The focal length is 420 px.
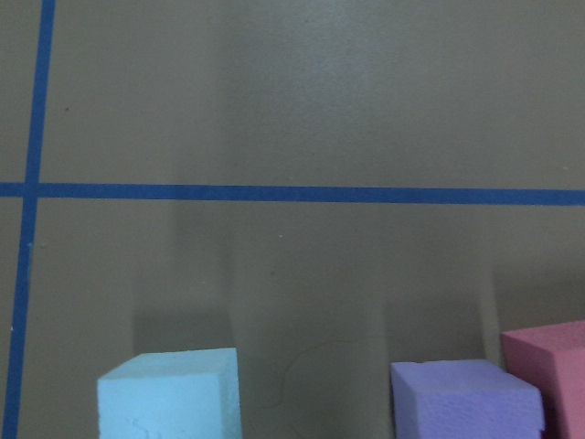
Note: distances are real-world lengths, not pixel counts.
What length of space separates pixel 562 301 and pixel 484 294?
4.6 centimetres

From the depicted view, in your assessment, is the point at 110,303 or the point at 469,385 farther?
the point at 110,303

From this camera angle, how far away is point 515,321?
0.252 meters

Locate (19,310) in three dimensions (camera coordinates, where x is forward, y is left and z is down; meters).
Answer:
(0.262, 0.170, 0.058)

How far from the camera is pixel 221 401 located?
20.1 cm

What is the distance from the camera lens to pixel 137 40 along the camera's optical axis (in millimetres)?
280

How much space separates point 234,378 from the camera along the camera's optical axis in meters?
0.239

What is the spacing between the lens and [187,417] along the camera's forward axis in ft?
0.642

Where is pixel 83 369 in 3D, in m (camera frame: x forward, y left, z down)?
(0.258, 0.128, 0.093)

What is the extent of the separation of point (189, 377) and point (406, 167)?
0.173 metres

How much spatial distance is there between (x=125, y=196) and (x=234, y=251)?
0.078 metres

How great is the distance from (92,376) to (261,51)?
23.0 centimetres

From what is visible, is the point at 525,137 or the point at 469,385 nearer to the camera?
the point at 469,385

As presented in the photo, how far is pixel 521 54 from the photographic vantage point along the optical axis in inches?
10.54

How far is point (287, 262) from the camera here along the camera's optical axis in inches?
10.27

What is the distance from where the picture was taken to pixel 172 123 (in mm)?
273

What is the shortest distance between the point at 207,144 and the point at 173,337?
12.2 cm

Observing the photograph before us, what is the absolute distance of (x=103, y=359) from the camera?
25.8cm

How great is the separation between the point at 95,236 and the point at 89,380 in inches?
3.46

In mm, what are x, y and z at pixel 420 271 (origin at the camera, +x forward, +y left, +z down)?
(257, -78, 32)
